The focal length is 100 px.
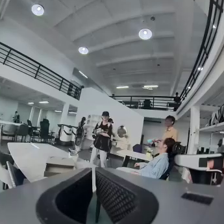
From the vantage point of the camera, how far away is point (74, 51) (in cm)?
512.9

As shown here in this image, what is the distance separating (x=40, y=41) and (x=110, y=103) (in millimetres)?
4567

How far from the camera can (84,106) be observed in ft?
17.436

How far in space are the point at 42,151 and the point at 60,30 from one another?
6.038 meters

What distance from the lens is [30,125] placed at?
2.786m

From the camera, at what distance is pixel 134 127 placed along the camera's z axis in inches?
165.91

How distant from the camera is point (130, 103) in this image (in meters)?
6.090

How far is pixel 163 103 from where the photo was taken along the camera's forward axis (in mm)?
5955

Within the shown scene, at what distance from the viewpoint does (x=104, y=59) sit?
6279 millimetres

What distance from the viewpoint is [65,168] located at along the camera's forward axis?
2.128ft

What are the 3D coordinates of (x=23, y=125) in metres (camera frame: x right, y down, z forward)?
(-2.843, 0.418, 2.340)

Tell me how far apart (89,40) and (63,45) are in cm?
146.6

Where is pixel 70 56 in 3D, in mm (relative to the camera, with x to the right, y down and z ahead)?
(-2293, -3289, 4981)

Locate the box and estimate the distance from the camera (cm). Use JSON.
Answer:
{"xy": [58, 168], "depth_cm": 62.1}

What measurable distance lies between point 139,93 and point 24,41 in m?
8.639

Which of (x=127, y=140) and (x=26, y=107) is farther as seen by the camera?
(x=26, y=107)

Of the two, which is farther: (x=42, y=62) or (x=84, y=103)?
(x=84, y=103)

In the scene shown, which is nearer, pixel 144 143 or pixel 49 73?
pixel 49 73
